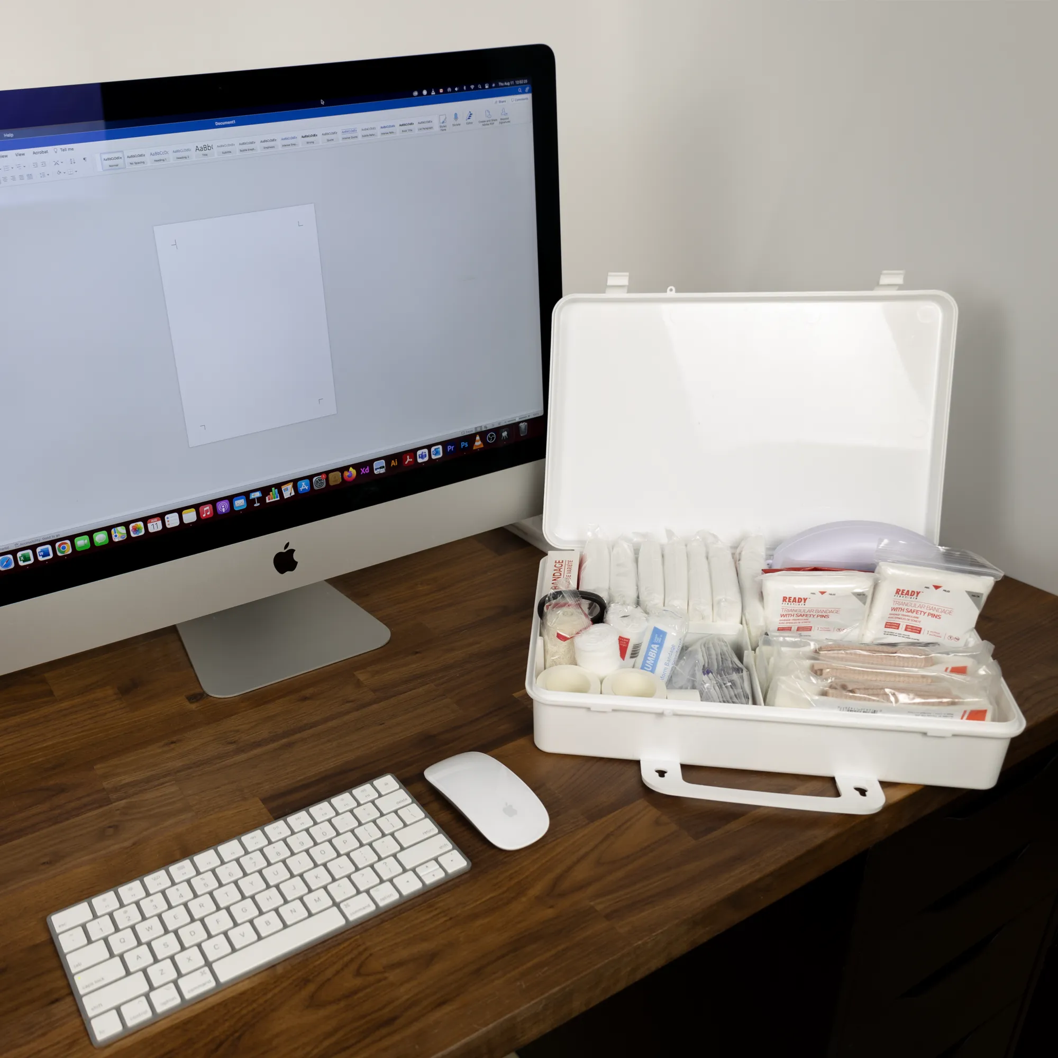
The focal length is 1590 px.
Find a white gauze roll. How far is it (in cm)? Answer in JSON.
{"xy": [751, 585], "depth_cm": 119.6}
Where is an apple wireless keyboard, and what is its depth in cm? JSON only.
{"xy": [247, 905], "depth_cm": 97.7}
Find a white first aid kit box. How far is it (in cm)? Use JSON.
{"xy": [737, 476], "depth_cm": 127.0}
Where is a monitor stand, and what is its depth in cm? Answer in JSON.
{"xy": [278, 638], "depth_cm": 125.5}
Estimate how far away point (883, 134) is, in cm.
134.1
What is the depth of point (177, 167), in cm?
106.2
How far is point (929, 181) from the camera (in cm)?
131.5
